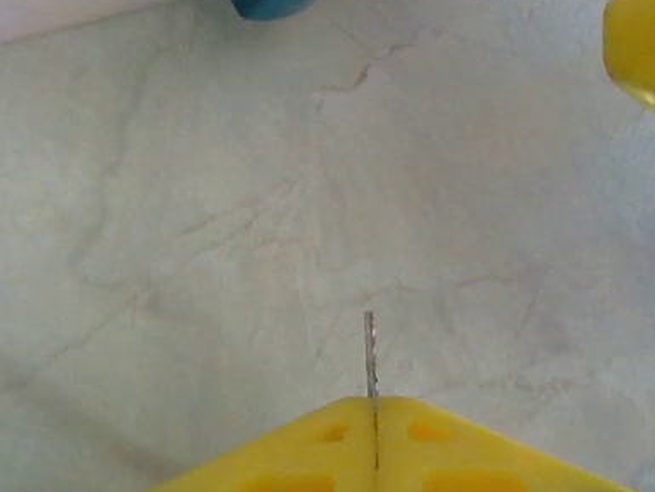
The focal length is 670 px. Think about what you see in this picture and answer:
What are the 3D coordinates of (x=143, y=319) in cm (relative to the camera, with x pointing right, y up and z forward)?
(-2.9, -1.1, 10.9)

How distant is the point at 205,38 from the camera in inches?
5.38

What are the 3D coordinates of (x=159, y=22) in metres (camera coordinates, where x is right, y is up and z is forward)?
(-0.033, 0.044, 0.129)

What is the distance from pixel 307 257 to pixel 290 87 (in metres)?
0.04

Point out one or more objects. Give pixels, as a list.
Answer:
- thin metal key (370,356)

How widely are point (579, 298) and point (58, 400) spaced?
17.0 centimetres

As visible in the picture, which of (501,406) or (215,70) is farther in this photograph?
(501,406)

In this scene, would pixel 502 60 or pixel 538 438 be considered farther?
pixel 502 60

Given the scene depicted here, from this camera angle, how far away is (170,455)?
0.10 m

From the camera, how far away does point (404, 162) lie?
0.566ft

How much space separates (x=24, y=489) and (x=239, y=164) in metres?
0.07

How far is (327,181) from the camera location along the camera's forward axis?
5.88 inches

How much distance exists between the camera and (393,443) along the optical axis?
7.8 cm

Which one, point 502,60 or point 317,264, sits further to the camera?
point 502,60

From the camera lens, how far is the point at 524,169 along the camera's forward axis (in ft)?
0.72

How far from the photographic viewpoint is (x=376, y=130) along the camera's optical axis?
16.9 centimetres

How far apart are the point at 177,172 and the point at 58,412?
1.78 inches

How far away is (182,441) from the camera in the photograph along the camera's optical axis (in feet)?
0.35
